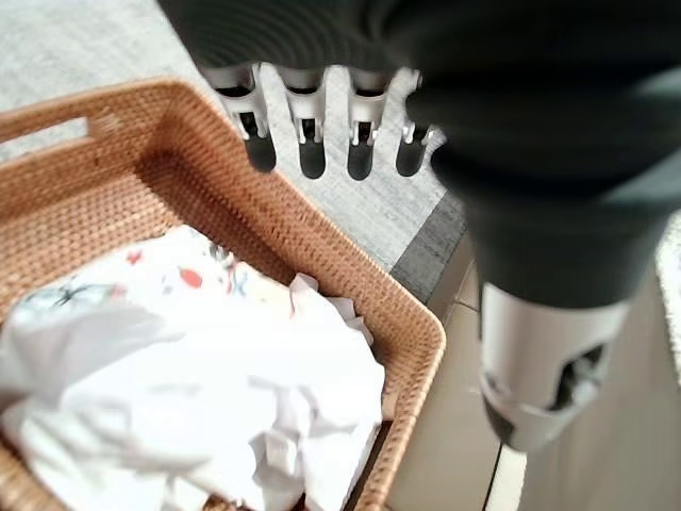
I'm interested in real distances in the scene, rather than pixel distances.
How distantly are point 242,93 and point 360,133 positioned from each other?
0.052m

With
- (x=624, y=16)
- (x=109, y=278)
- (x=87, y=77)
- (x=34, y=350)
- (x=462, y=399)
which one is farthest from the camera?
(x=87, y=77)

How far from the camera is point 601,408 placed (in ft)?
0.910

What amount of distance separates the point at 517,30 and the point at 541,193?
2.2 centimetres

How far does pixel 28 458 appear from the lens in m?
0.179

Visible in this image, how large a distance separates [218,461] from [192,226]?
237mm

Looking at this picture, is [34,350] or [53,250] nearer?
[34,350]

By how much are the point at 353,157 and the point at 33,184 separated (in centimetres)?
30.1

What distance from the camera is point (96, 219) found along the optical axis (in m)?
0.325

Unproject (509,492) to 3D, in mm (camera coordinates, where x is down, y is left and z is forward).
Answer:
(172, -127, 259)

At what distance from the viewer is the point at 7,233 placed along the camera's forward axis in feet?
0.942

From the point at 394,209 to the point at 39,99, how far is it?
0.630 m

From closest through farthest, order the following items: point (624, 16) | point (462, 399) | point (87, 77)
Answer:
1. point (624, 16)
2. point (462, 399)
3. point (87, 77)

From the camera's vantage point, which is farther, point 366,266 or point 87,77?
point 87,77

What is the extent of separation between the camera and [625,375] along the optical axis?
28.8 centimetres

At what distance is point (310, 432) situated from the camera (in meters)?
0.260

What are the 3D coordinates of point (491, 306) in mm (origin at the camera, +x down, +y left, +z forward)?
(6, -29, 67)

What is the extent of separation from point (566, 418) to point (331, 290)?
11.64 inches

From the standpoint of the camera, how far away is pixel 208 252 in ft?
1.064

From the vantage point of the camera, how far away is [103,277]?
0.258m

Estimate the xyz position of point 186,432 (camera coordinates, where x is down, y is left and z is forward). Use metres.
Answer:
(0.107, 0.109, 0.224)

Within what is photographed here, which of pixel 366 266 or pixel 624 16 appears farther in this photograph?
pixel 366 266

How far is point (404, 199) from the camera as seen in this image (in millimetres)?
765
